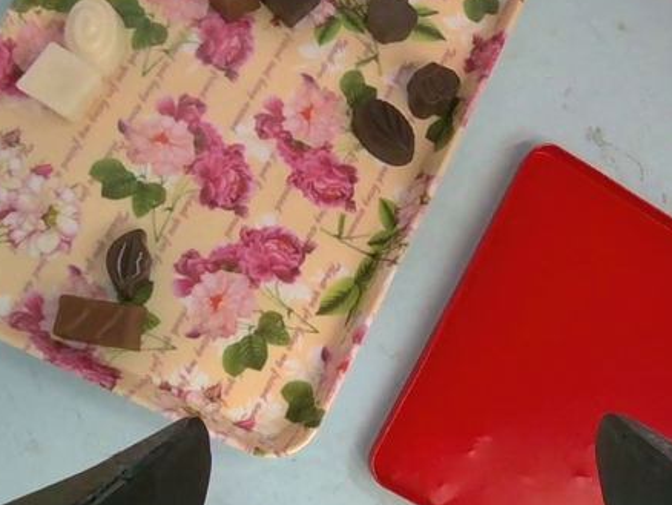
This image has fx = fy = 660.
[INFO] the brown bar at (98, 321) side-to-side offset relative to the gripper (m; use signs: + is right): -0.138
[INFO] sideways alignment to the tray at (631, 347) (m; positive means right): 0.122
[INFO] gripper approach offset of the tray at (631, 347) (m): 0.145
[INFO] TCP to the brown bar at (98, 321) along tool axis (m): 0.117
